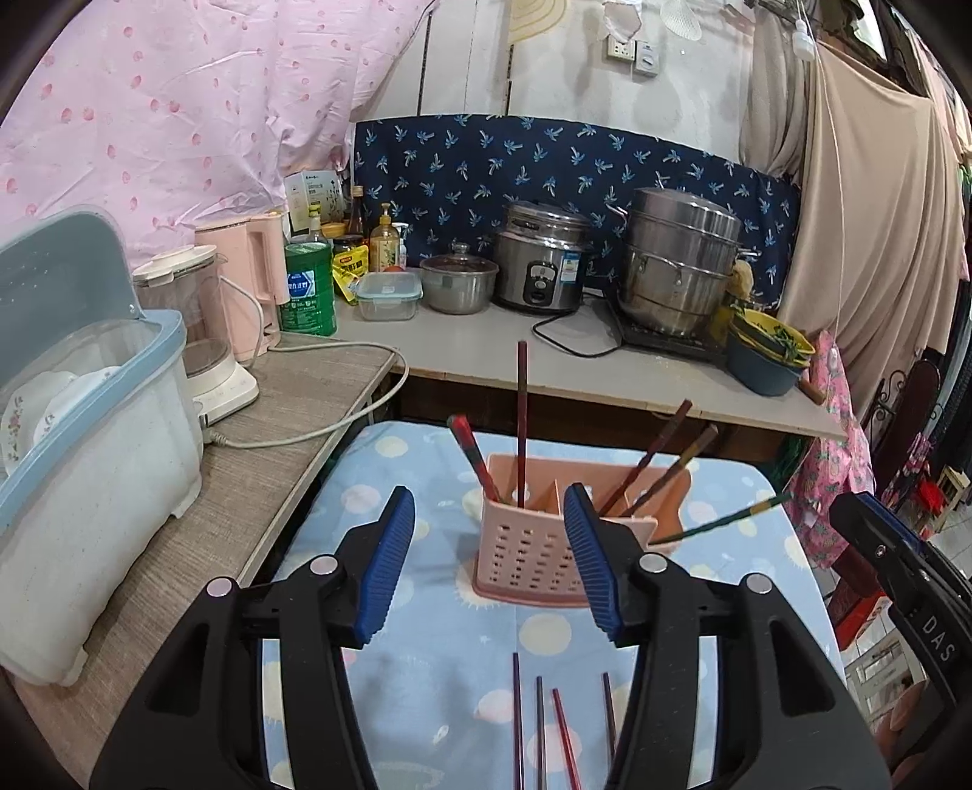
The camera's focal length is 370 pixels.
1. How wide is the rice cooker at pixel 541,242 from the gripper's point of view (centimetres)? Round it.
22 cm
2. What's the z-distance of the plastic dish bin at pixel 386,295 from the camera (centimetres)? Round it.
75 cm
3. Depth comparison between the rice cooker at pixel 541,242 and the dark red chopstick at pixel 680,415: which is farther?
The rice cooker
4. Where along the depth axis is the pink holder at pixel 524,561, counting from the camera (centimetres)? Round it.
30 cm
